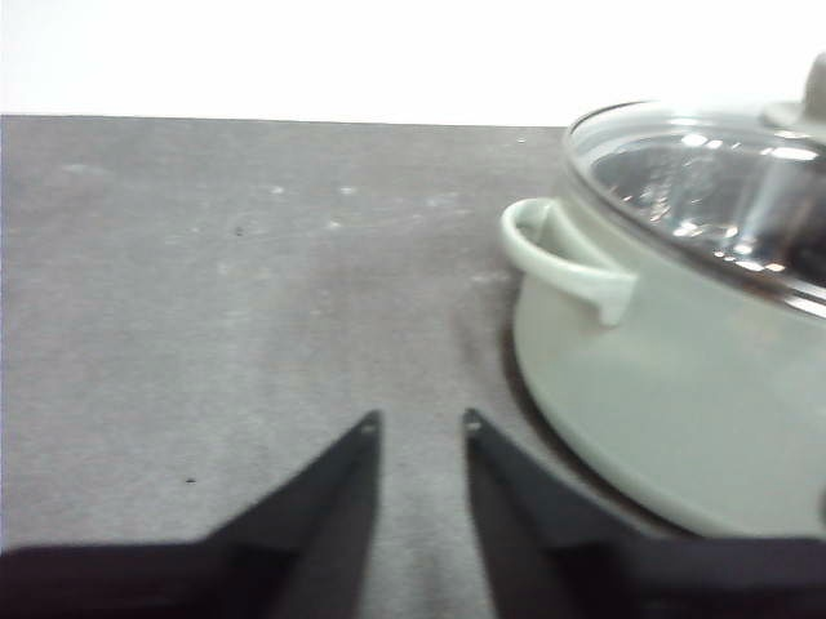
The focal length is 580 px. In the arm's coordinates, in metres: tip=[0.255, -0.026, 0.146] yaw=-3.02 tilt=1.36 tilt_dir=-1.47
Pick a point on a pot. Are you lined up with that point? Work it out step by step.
Pot: at (673, 386)
Going straight down, the gripper lands: below the picture
Gap right in the picture ≈ 0.101 m
Gap up in the picture ≈ 0.078 m
Picture right, in the arm's axes = (cos(yaw), sin(yaw)) = (cos(-3.02), sin(-3.02)) = (-0.993, -0.121)
Picture up, in the arm's axes = (-sin(yaw), cos(yaw)) = (0.121, -0.993)
Move = gap right × picture right + gap up × picture up = 0.101 × (-0.993, -0.121) + 0.078 × (0.121, -0.993) = (-0.091, -0.090) m
Target = tip + move = (0.255, -0.026) + (-0.091, -0.090) = (0.164, -0.116) m
Length of the move = √((-0.091)² + (-0.090)²) = 0.128 m
Lined up (within 0.02 m)? 0.128 ≥ 0.02, so no
